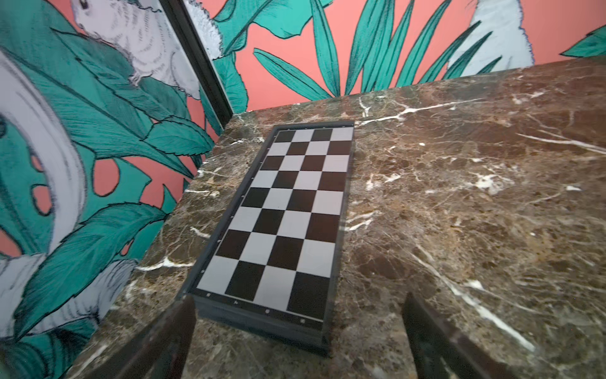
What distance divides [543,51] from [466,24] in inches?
5.64

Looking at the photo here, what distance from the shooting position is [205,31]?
420mm

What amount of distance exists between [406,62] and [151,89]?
45.8 centimetres

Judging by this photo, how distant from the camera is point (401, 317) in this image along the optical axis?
0.541 feet

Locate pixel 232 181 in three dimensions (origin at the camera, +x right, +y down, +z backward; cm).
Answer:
(-9.9, -0.2, -32.7)

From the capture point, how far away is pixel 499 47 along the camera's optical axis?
14.75 inches

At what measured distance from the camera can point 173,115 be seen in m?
0.39

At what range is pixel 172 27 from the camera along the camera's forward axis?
15.61 inches

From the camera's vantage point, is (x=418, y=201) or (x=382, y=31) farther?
(x=382, y=31)

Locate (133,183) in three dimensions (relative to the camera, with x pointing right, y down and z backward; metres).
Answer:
(-0.237, 0.000, -0.310)

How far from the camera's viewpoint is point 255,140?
0.39 meters

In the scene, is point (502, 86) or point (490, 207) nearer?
point (490, 207)

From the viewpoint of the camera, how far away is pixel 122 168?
0.30m

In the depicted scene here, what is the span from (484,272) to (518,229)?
0.181 ft

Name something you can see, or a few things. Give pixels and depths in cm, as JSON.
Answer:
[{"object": "black-and-white chequered board", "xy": [288, 213], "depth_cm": 21.1}]

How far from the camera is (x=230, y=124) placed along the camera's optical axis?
457 mm

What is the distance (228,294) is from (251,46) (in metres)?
0.43

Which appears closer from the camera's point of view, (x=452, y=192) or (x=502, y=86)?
(x=452, y=192)
